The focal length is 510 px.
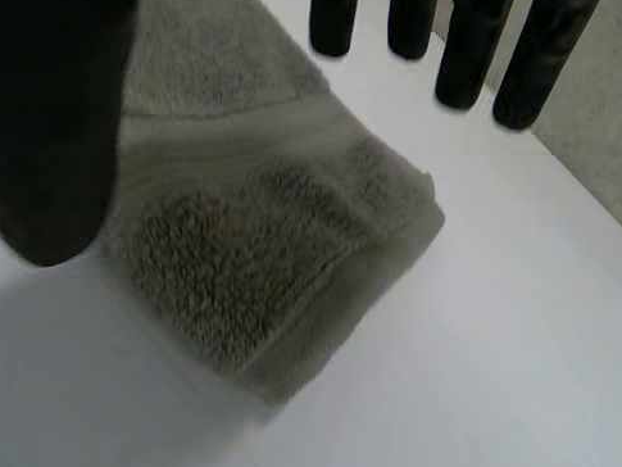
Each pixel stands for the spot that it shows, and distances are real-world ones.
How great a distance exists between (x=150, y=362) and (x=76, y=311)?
0.087 feet

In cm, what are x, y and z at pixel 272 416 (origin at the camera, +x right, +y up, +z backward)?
(-1.2, -5.9, -16.6)

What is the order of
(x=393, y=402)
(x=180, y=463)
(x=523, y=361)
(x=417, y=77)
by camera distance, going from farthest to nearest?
(x=417, y=77), (x=523, y=361), (x=393, y=402), (x=180, y=463)

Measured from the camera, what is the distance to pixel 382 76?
42.8cm

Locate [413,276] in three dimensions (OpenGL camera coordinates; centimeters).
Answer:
(5.1, -2.1, -25.0)

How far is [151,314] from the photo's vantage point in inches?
6.36

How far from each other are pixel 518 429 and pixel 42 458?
0.193 metres

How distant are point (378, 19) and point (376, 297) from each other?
383 millimetres

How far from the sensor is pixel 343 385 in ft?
0.616

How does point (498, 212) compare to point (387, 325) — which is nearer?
point (387, 325)

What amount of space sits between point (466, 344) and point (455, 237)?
0.077m

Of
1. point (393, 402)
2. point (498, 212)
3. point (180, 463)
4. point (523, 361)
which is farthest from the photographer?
point (498, 212)

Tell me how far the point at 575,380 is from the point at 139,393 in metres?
0.244

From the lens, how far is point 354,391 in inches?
7.43

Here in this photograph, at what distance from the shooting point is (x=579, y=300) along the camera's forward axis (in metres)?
0.353

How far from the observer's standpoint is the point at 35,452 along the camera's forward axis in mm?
126

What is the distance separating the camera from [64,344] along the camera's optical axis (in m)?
0.143

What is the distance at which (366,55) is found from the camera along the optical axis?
1.417ft

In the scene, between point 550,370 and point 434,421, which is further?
point 550,370

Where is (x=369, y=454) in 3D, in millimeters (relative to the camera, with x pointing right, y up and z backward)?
(21, -77, -178)

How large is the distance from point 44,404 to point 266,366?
0.068m

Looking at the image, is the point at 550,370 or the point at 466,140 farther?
the point at 466,140

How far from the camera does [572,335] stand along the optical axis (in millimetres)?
315
